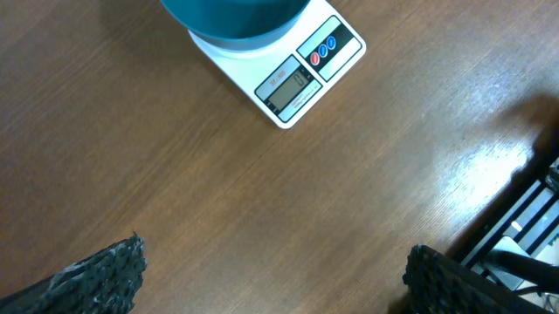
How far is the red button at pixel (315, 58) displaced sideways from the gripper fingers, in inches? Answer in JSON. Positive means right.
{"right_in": 1.7}

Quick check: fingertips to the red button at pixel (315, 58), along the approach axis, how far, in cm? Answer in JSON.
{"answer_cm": 29.8}

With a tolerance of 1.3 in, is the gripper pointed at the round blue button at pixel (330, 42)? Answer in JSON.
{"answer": false}

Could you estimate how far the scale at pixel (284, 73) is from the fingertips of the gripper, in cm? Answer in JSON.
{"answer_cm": 28.6}

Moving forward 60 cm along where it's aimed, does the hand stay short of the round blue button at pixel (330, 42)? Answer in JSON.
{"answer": false}

